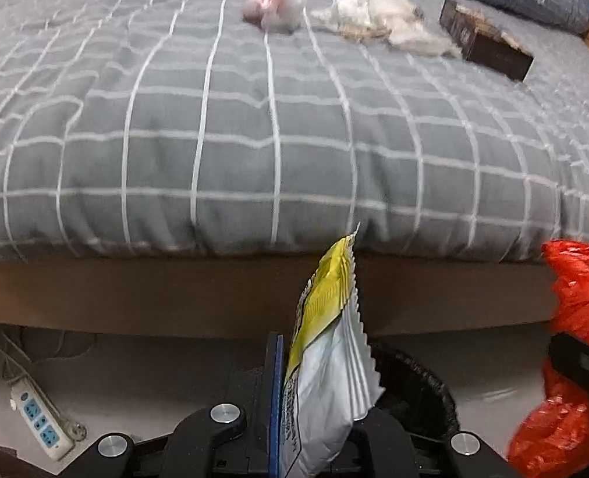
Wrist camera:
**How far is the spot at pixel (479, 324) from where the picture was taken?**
Around 426 millimetres

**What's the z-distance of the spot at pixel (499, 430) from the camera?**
Around 584 millimetres

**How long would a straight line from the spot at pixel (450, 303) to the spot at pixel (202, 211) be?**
Around 284 millimetres

